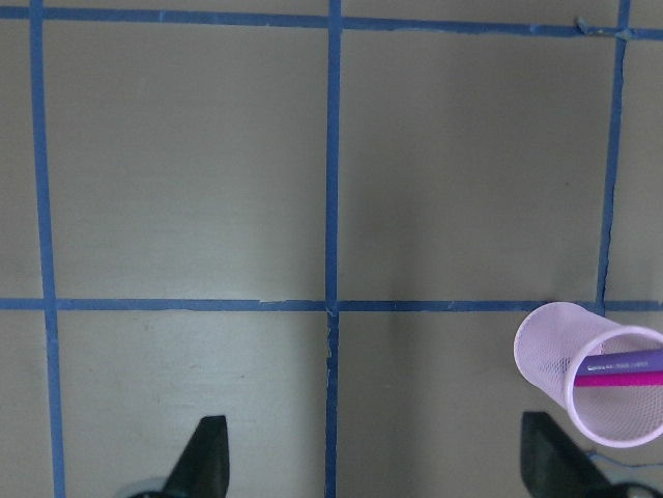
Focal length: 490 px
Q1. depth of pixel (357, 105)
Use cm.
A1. ~40.6 centimetres

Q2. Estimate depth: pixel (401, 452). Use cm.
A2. ~45.5 centimetres

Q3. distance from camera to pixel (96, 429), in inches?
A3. ~17.0 inches

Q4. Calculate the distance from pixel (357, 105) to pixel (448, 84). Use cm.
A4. ~7.8 centimetres

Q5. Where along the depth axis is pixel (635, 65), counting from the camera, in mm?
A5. ~414 millimetres

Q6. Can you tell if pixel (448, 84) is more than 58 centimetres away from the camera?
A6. no

